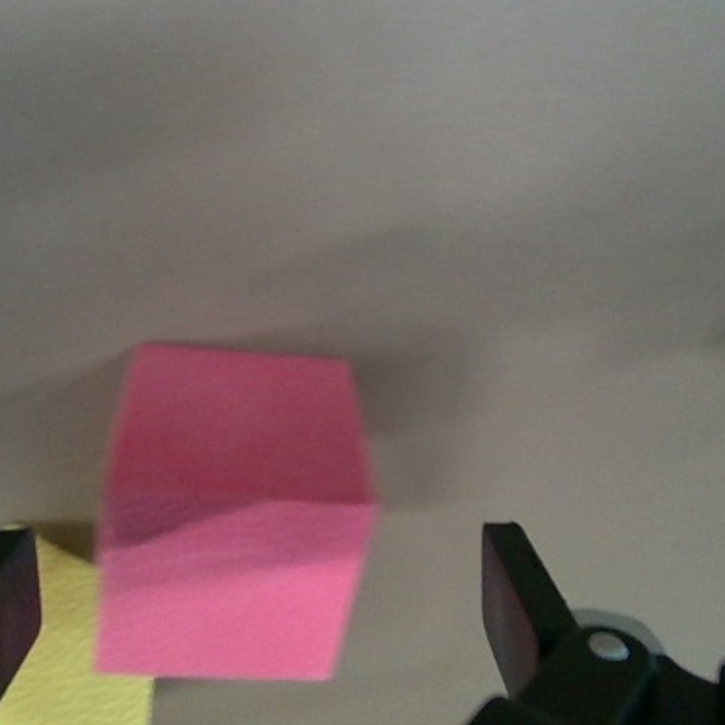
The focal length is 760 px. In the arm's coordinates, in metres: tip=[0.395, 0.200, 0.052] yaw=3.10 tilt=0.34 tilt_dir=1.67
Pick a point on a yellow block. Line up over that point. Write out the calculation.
Yellow block: pixel (55, 686)
Spot straight below the gripper: (262, 524)
Offset right in the image ≈ -0.062 m
Offset up in the image ≈ -0.076 m
Image right, in the arm's axes = (cos(yaw), sin(yaw)) = (cos(3.10), sin(3.10)) = (-0.999, 0.042)
Image up, in the arm's axes = (-sin(yaw), cos(yaw)) = (-0.042, -0.999)
Move = offset right × image right + offset up × image up = -0.062 × (-0.999, 0.042) + (-0.076) × (-0.042, -0.999) = (0.065, 0.073) m
Goal = tip + move = (0.395, 0.200) + (0.065, 0.073) = (0.460, 0.273) m
Length of the move = √(0.065² + 0.073²) = 0.098 m
Already lined up (within 0.02 m)? 0.098 ≥ 0.02, so no
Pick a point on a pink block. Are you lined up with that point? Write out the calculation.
Pink block: pixel (240, 501)
Spot straight below the gripper: (262, 524)
Offset right in the image ≈ -0.004 m
Offset up in the image ≈ 0.007 m
Image right, in the arm's axes = (cos(yaw), sin(yaw)) = (cos(3.10), sin(3.10)) = (-0.999, 0.042)
Image up, in the arm's axes = (-sin(yaw), cos(yaw)) = (-0.042, -0.999)
Move = offset right × image right + offset up × image up = -0.004 × (-0.999, 0.042) + 0.007 × (-0.042, -0.999) = (0.004, -0.007) m
Goal = tip + move = (0.395, 0.200) + (0.004, -0.007) = (0.399, 0.193) m
Length of the move = √(0.004² + (-0.007)²) = 0.008 m
Lined up (within 0.02 m)? 0.008 < 0.02, so yes
